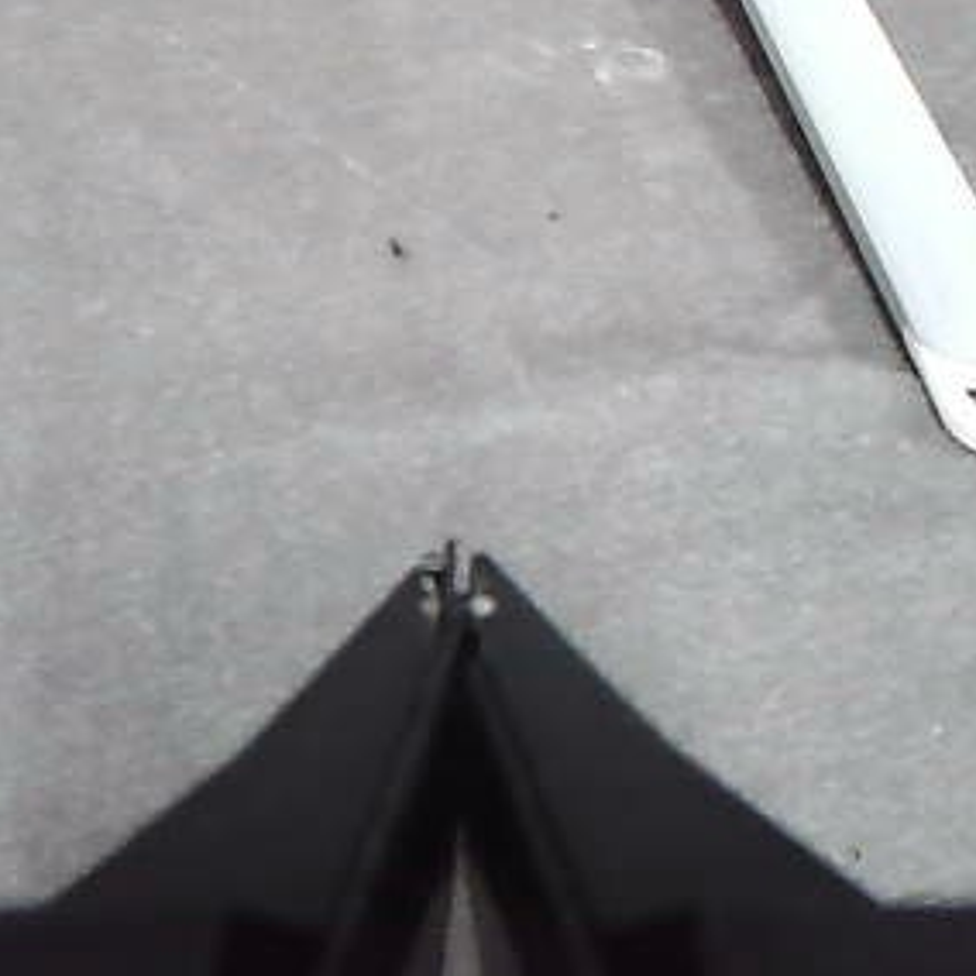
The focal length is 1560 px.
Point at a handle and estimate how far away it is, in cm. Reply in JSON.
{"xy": [974, 335], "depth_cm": 23.6}
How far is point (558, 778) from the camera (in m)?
0.092
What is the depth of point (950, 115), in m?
0.289
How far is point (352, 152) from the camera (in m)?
0.285
